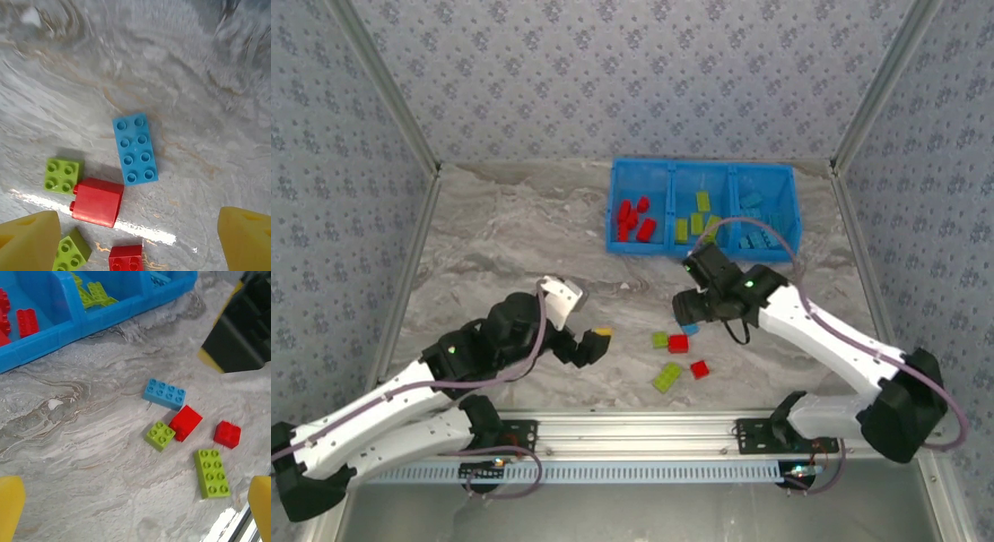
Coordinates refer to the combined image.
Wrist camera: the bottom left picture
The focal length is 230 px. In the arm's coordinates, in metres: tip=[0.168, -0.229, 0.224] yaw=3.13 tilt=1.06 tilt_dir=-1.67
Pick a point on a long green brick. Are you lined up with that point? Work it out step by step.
Long green brick: pixel (212, 473)
Spot straight below the gripper: (107, 533)
Error right in the picture ≈ 0.133 m
Error up in the picture ≈ 0.072 m
Picture right, in the arm's axes = (cos(yaw), sin(yaw)) = (cos(3.13), sin(3.13)) = (-1.000, 0.012)
Picture up, in the arm's axes = (-sin(yaw), cos(yaw)) = (-0.012, -1.000)
Move = error right * picture right + error up * picture up = 0.133 * (-1.000, 0.012) + 0.072 * (-0.012, -1.000) = (-0.134, -0.070) m
Goal = tip + move = (0.168, -0.229) + (-0.134, -0.070) = (0.034, -0.299) m
Distance to move = sqrt((-0.134)^2 + (-0.070)^2) = 0.151 m
Lined up (within 0.02 m)? 0.151 >= 0.02, so no
